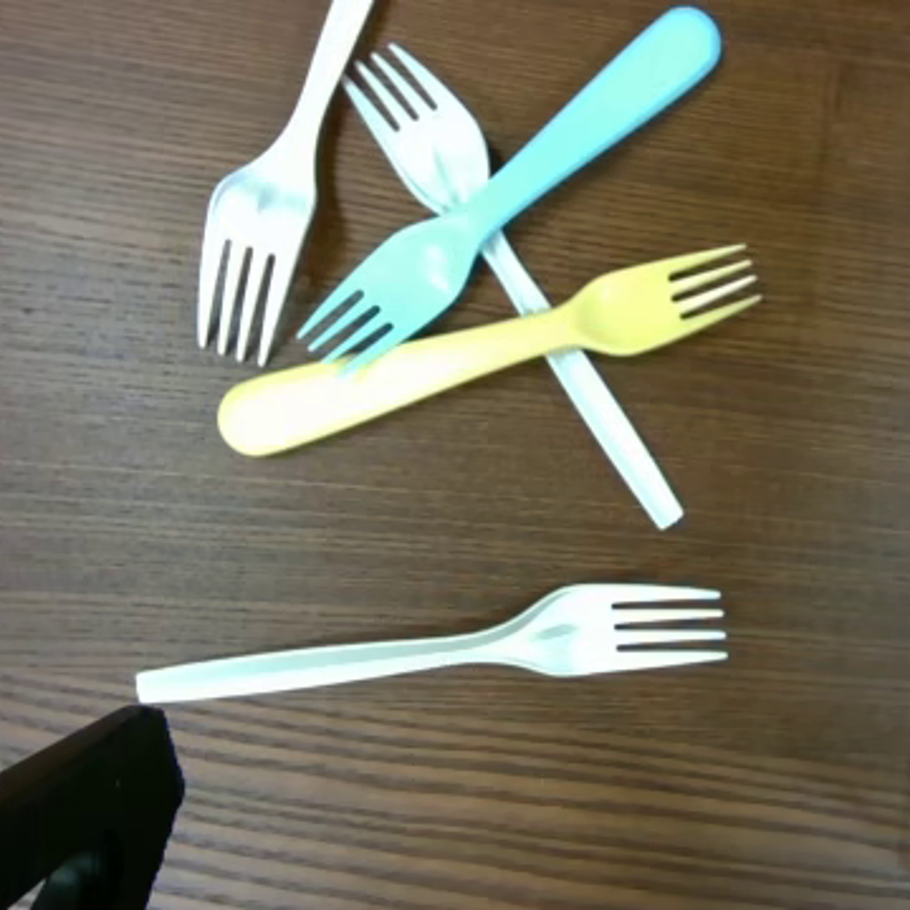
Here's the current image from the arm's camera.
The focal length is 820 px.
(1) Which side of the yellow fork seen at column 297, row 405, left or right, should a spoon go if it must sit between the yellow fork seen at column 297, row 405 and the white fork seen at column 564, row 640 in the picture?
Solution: right
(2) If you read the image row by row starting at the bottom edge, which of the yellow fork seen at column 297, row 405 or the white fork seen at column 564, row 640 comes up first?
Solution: the white fork
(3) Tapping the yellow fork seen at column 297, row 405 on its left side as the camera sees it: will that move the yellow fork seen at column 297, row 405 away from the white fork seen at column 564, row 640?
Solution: no
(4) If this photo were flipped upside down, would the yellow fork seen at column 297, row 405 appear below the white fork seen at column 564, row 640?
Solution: yes
